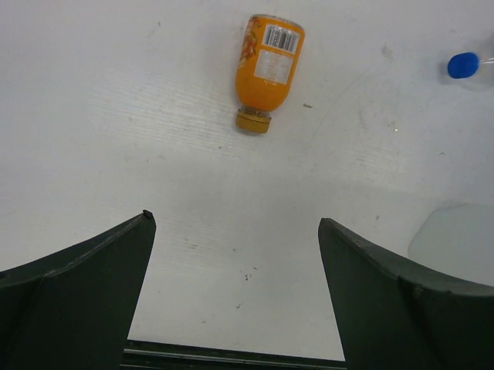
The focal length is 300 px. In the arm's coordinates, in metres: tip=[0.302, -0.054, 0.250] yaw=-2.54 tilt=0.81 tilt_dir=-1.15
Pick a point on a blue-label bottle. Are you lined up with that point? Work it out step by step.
Blue-label bottle: pixel (463, 65)
Going straight down, the gripper lands at: (209, 185)
Error right in the picture ~ 0.312 m
Error up in the picture ~ 0.150 m
Picture right, in the arm's axes = (cos(yaw), sin(yaw)) = (cos(-2.54), sin(-2.54)) = (-0.824, -0.566)
Picture up, in the arm's axes = (-sin(yaw), cos(yaw)) = (0.566, -0.824)
Move = error right * picture right + error up * picture up = 0.312 * (-0.824, -0.566) + 0.150 * (0.566, -0.824) = (-0.172, -0.300) m
New position = tip + move = (0.302, -0.054) + (-0.172, -0.300) = (0.130, -0.354) m
Length of the move = sqrt((-0.172)**2 + (-0.300)**2) = 0.346 m
Lined up (within 0.02 m)? 0.346 >= 0.02, so no
